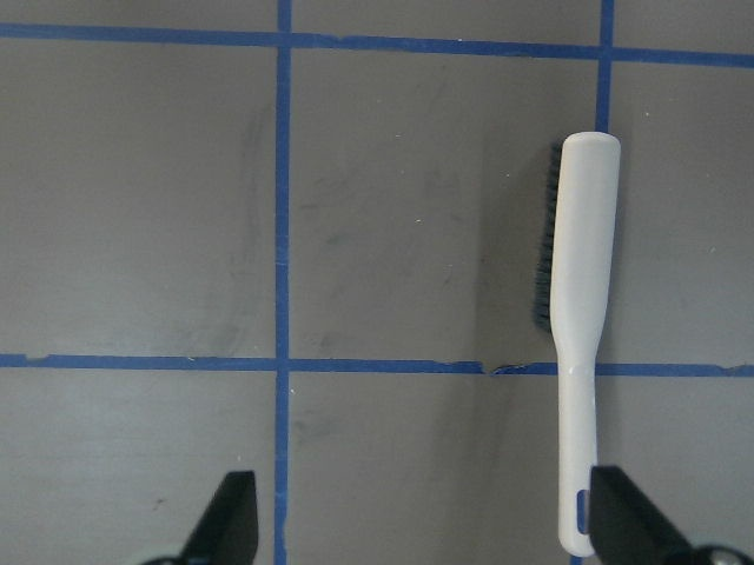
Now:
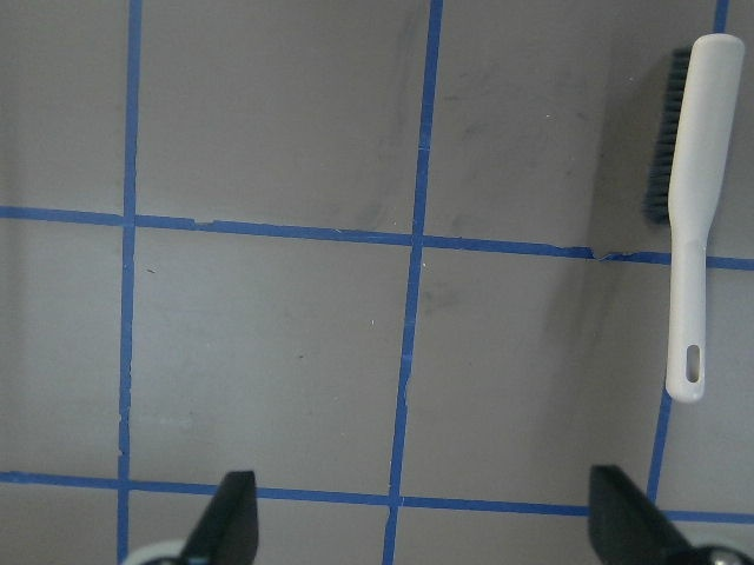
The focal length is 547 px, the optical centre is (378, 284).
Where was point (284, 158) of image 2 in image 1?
[123, 282]
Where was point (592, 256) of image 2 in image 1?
[480, 370]
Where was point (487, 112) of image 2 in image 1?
[349, 220]
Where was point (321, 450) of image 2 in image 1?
out of view
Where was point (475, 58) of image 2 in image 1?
[332, 161]
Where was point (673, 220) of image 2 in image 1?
[557, 342]
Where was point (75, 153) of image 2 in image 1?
out of view
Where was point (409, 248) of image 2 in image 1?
[274, 374]
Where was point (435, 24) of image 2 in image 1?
[284, 126]
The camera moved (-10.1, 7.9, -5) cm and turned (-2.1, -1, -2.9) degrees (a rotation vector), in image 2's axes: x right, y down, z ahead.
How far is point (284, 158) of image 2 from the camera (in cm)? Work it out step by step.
Match in image 1: (123, 282)
Lens distortion: small
Without the rotation = (123, 282) rotated by (2.1, 1, 2.9) degrees = (135, 249)
Shift in x = 135 - 284 = -149 px
Pixels from centre = 135 - 378 = -243 px
Depth = (focal length · move right - pixels from centre · move ahead) / shift = (547 · (-10.1) - (-243) · (-5)) / (-149) = (-5524.7 - 1215) / (-149) = -6739.7 / (-149) = 45.2 cm
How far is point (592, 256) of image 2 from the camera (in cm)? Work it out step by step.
Match in image 1: (480, 370)
Lens distortion: small
Without the rotation = (480, 370) rotated by (2.1, 1, 2.9) degrees = (485, 355)
Shift in x = 485 - 592 = -107 px
Pixels from centre = 485 - 378 = 107 px
Depth = (focal length · move right - pixels from centre · move ahead) / shift = (547 · (-10.1) - 107 · (-5)) / (-107) = (-5524.7 - (-535)) / (-107) = -4989.7 / (-107) = 46.6 cm
